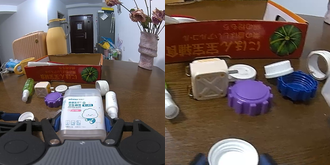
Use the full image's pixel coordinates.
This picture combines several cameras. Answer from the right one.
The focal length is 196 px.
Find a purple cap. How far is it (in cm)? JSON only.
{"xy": [249, 97], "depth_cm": 21.4}
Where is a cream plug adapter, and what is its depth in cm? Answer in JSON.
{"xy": [208, 79], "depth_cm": 21.9}
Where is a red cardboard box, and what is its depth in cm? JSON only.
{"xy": [208, 47], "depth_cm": 29.7}
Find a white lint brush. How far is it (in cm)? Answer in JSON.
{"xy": [166, 18], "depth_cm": 23.0}
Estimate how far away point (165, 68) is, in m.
0.29
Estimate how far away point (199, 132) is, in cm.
19.8
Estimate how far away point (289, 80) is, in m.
0.25
